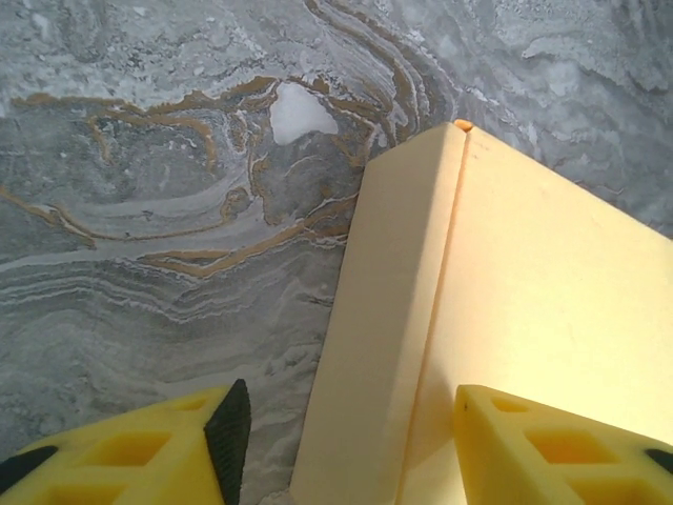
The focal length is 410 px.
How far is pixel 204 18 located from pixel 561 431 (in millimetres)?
127

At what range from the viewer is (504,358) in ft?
0.328

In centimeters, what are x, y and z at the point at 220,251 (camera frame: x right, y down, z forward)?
(-3.2, 0.0, 11.0)

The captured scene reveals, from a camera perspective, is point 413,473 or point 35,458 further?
point 413,473

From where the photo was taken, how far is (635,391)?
0.126 m

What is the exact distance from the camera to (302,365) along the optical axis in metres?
0.119

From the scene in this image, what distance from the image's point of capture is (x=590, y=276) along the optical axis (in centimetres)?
11.7

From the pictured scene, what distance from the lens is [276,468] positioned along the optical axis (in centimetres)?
11.4

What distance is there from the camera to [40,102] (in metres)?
0.093

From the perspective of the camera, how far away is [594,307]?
117mm

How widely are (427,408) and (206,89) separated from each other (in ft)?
0.319

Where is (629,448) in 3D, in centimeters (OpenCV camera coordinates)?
(4.4, 3.0, 6.2)

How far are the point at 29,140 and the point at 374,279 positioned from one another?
0.283 ft

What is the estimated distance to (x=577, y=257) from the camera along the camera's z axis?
0.114 meters

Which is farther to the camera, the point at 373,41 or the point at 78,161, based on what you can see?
the point at 373,41

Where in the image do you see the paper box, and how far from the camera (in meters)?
(547, 274), 0.108 meters

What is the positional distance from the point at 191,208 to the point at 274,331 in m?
0.040

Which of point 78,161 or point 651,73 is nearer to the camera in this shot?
point 78,161

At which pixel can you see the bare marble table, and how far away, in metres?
(158,210), 0.103 metres
